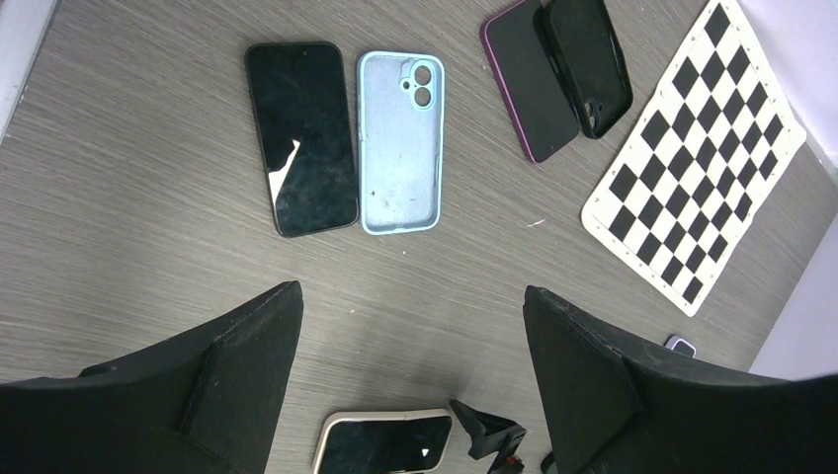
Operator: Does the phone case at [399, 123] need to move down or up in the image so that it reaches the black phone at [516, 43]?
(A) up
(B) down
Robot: (A) up
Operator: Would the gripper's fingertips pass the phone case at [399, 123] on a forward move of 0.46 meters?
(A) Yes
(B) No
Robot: (A) Yes
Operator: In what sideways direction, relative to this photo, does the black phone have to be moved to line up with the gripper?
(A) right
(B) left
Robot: (B) left
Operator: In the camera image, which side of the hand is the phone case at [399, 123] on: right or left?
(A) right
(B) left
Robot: (B) left
